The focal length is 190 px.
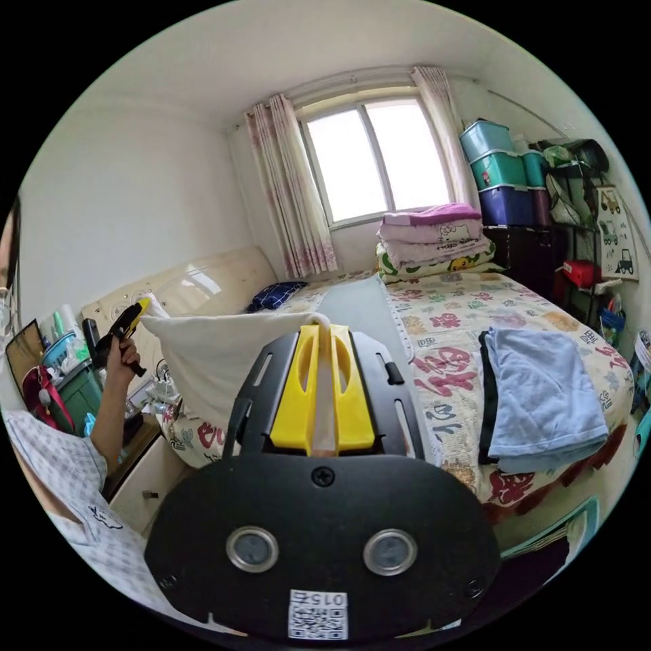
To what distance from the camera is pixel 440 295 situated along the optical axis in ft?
4.57

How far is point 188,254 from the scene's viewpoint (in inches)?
68.41

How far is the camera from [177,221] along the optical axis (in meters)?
1.55

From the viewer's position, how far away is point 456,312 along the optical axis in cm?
109.9

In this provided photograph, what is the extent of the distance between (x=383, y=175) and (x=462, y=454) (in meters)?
3.31

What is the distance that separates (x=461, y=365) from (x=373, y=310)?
32.12 inches

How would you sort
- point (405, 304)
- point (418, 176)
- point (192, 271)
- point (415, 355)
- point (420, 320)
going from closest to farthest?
point (415, 355) → point (420, 320) → point (405, 304) → point (192, 271) → point (418, 176)

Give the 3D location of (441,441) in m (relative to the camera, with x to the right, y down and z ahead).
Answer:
(0.383, 0.353, 0.477)

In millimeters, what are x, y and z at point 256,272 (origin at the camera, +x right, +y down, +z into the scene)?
(-989, -891, 2733)

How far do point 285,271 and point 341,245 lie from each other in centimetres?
100.2

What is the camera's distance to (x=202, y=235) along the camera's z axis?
1909 mm

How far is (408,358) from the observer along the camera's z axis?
862 millimetres

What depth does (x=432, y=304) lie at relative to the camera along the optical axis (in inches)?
51.03

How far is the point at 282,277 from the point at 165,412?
2.64 metres

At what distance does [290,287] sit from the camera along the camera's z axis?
8.761 ft

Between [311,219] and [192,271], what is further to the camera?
[311,219]

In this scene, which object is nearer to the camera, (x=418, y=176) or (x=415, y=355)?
(x=415, y=355)

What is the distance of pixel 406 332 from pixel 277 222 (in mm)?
2594

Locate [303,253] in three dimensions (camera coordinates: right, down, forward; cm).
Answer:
(-27.6, -117.2, 277.0)

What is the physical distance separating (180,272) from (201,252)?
43.0 centimetres

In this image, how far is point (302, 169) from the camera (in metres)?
2.16

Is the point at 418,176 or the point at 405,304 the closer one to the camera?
the point at 405,304

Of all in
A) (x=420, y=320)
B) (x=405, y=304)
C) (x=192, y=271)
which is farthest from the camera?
(x=192, y=271)
